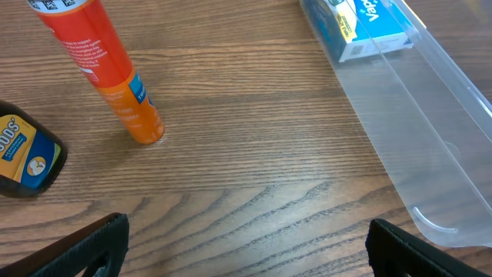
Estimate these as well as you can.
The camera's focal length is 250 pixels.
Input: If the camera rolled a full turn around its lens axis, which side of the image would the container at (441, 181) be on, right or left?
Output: Right.
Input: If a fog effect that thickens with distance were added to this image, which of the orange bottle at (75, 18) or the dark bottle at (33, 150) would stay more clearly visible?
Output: The orange bottle.
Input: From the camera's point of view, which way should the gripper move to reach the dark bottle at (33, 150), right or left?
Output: Left.
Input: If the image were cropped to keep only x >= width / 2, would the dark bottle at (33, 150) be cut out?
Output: Yes.
